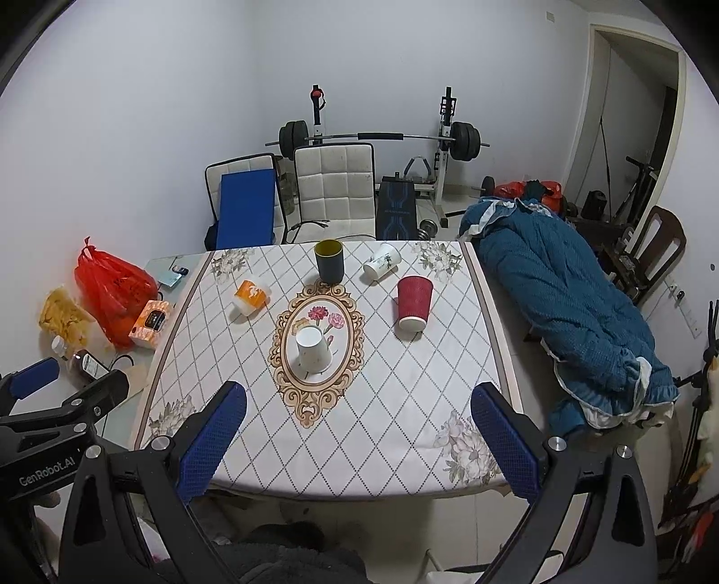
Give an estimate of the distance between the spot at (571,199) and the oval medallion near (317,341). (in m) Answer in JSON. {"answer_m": 3.28}
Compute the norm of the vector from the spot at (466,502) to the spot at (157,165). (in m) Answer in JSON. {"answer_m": 1.90}
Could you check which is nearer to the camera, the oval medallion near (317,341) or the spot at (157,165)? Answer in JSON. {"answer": "oval medallion near (317,341)"}
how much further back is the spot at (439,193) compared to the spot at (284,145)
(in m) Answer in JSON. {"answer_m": 0.47}
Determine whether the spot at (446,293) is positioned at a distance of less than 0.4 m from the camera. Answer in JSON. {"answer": false}
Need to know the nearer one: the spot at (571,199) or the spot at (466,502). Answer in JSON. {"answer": "spot at (466,502)"}
